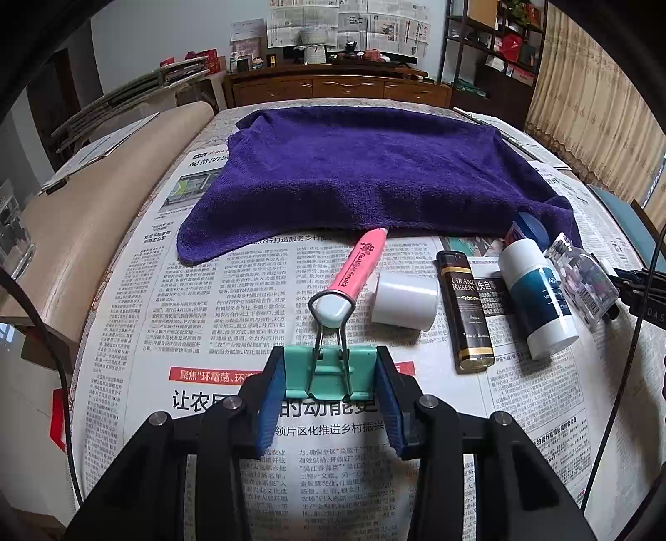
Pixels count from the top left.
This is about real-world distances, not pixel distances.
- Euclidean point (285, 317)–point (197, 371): 0.06 m
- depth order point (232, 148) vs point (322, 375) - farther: point (232, 148)
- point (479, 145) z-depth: 0.27 m
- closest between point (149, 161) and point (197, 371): point (197, 371)
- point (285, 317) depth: 0.14 m
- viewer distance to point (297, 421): 0.11 m
